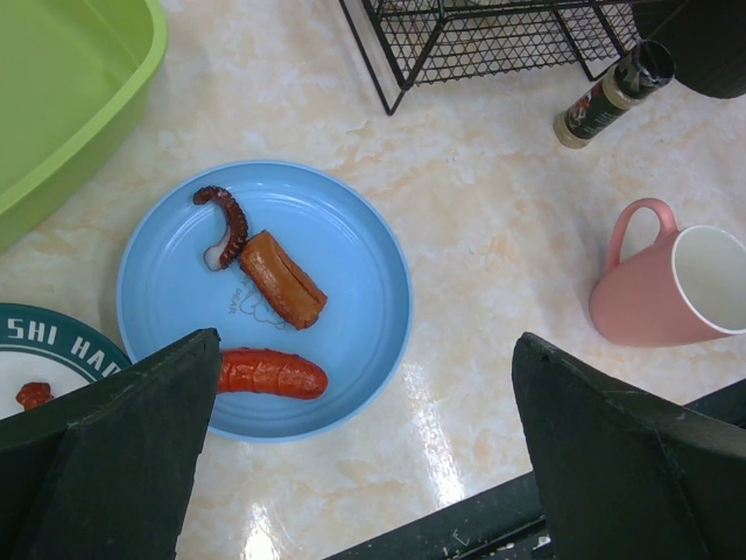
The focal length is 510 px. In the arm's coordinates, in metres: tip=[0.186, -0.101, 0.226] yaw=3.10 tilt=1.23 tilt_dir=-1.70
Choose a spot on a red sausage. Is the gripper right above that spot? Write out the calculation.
Red sausage: pixel (272, 372)
Going straight down, the gripper lands at: (284, 410)
Gap right in the picture ≈ -0.011 m
Gap up in the picture ≈ 0.022 m
Picture right, in the arm's axes = (cos(yaw), sin(yaw)) = (cos(3.10), sin(3.10)) = (-0.999, 0.042)
Picture up, in the arm's axes = (-sin(yaw), cos(yaw)) = (-0.042, -0.999)
Move = gap right * picture right + gap up * picture up = -0.011 * (-0.999, 0.042) + 0.022 * (-0.042, -0.999) = (0.010, -0.022) m
Target = tip + move = (0.186, -0.101) + (0.010, -0.022) = (0.196, -0.123) m
Distance to move = sqrt(0.010^2 + (-0.022)^2) = 0.024 m
Lined up (within 0.02 m)? 0.024 >= 0.02, so no
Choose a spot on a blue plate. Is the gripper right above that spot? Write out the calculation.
Blue plate: pixel (180, 298)
Going straight down, the gripper lands at: (284, 410)
Gap right in the picture ≈ -0.075 m
Gap up in the picture ≈ 0.073 m
Picture right, in the arm's axes = (cos(yaw), sin(yaw)) = (cos(3.10), sin(3.10)) = (-0.999, 0.042)
Picture up, in the arm's axes = (-sin(yaw), cos(yaw)) = (-0.042, -0.999)
Move = gap right * picture right + gap up * picture up = -0.075 * (-0.999, 0.042) + 0.073 * (-0.042, -0.999) = (0.072, -0.076) m
Target = tip + move = (0.186, -0.101) + (0.072, -0.076) = (0.258, -0.177) m
Distance to move = sqrt(0.072^2 + (-0.076)^2) = 0.105 m
Lined up (within 0.02 m)? 0.105 >= 0.02, so no
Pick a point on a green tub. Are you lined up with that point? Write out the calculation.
Green tub: pixel (5, 82)
Going straight down, the gripper lands at: (284, 410)
Gap right in the picture ≈ -0.216 m
Gap up in the picture ≈ 0.225 m
Picture right, in the arm's axes = (cos(yaw), sin(yaw)) = (cos(3.10), sin(3.10)) = (-0.999, 0.042)
Picture up, in the arm's axes = (-sin(yaw), cos(yaw)) = (-0.042, -0.999)
Move = gap right * picture right + gap up * picture up = -0.216 * (-0.999, 0.042) + 0.225 * (-0.042, -0.999) = (0.206, -0.234) m
Target = tip + move = (0.186, -0.101) + (0.206, -0.234) = (0.392, -0.335) m
Distance to move = sqrt(0.206^2 + (-0.234)^2) = 0.312 m
Lined up (within 0.02 m)? 0.312 >= 0.02, so no
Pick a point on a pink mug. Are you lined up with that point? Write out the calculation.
Pink mug: pixel (681, 296)
Going straight down, the gripper lands at: (284, 410)
Gap right in the picture ≈ 0.253 m
Gap up in the picture ≈ 0.074 m
Picture right, in the arm's axes = (cos(yaw), sin(yaw)) = (cos(3.10), sin(3.10)) = (-0.999, 0.042)
Picture up, in the arm's axes = (-sin(yaw), cos(yaw)) = (-0.042, -0.999)
Move = gap right * picture right + gap up * picture up = 0.253 * (-0.999, 0.042) + 0.074 * (-0.042, -0.999) = (-0.256, -0.063) m
Target = tip + move = (0.186, -0.101) + (-0.256, -0.063) = (-0.070, -0.164) m
Distance to move = sqrt((-0.256)^2 + (-0.063)^2) = 0.264 m
Lined up (within 0.02 m)? 0.264 >= 0.02, so no
